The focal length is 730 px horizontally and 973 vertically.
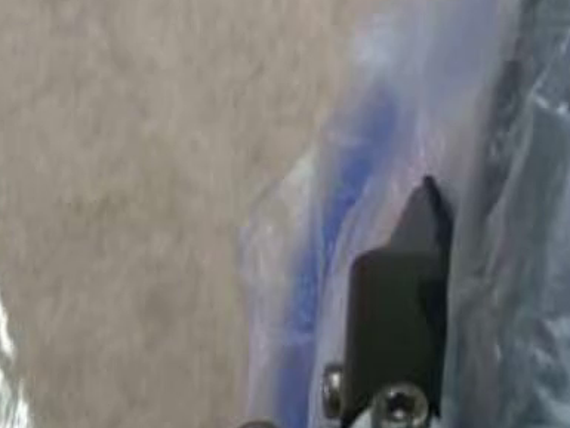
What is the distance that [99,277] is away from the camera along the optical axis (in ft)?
1.39

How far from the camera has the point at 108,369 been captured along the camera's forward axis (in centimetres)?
41.0

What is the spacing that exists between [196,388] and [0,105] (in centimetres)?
16.5

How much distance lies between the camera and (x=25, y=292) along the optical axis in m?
0.41

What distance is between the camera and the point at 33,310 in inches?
16.18

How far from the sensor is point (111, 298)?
0.42 m

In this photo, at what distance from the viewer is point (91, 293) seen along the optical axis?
16.50 inches

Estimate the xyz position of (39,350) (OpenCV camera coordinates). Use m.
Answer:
(-0.129, 0.055, 0.406)

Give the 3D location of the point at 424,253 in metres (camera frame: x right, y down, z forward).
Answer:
(0.023, 0.005, 0.115)

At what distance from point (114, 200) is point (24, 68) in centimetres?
7.9

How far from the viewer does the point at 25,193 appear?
42.7 centimetres

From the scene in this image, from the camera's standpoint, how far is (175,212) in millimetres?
441

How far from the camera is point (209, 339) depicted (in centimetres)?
42.4

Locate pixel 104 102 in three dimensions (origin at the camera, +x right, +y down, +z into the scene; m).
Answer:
(-0.105, -0.049, 0.450)
